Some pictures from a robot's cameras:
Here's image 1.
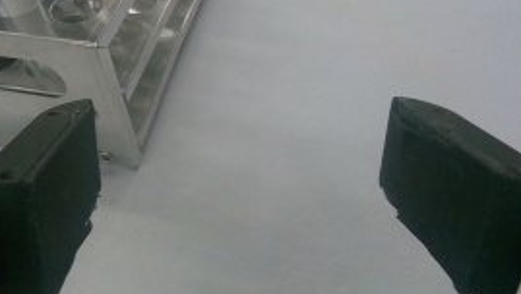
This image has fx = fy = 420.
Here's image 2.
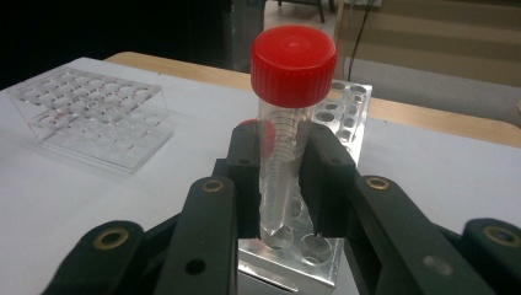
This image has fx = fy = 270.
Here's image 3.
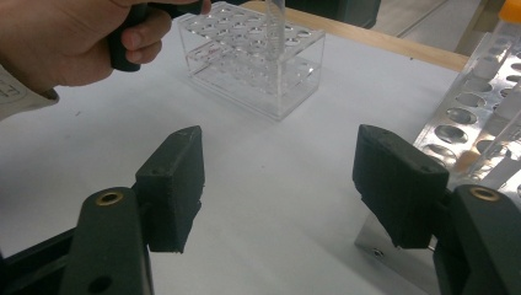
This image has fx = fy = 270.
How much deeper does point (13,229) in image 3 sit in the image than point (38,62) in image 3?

Roughly 35 millimeters farther from the camera.

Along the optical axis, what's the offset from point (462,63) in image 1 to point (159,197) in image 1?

That's about -58 millimeters.

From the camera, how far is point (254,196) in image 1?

183 millimeters from the camera.

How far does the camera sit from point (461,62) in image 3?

406 millimeters from the camera.

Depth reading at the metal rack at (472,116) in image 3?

Around 179 millimeters.

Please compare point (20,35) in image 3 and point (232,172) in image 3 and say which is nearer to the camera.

Should be point (20,35) in image 3.

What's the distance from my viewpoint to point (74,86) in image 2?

Looks like 319 millimeters.

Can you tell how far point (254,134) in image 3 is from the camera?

It's about 281 millimeters away.

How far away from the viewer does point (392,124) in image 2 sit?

The depth is 384 millimeters.

